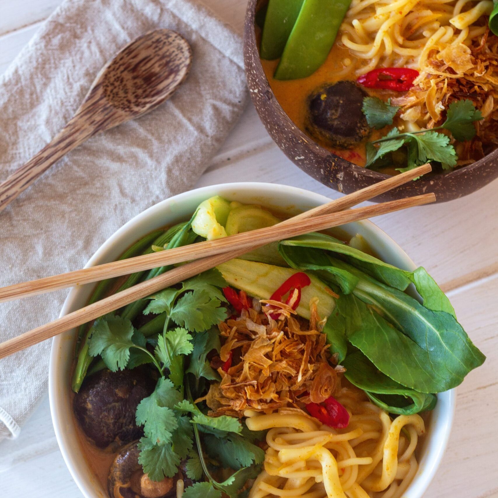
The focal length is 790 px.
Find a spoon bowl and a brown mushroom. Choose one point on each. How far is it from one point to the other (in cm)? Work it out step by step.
Spoon bowl: pixel (145, 72), depth ≈ 40.0 cm
Brown mushroom: pixel (111, 405), depth ≈ 33.9 cm
Offset in the image plane ≈ 15.8 cm
Depth offset = 40.0 - 33.9 = 6.1 cm
Distance = √(offset in the image plane² + depth offset²) = √(15.8² + 6.1²) = 16.9 cm
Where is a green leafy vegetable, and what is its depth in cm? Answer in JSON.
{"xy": [391, 317], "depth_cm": 35.2}
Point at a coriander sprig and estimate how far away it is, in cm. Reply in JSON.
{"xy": [422, 138], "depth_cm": 35.2}
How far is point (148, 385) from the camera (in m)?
0.350
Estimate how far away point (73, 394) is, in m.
0.350
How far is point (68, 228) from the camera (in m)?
0.392
